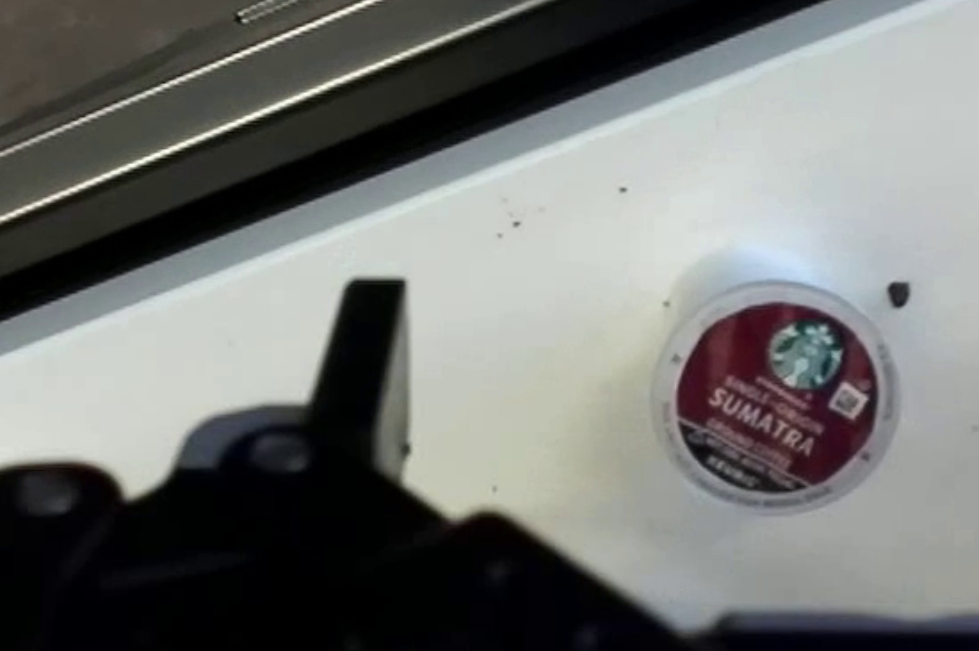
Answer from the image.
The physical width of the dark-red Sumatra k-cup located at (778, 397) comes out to 4.8 cm.
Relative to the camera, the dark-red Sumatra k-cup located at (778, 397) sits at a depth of 25.7 cm.
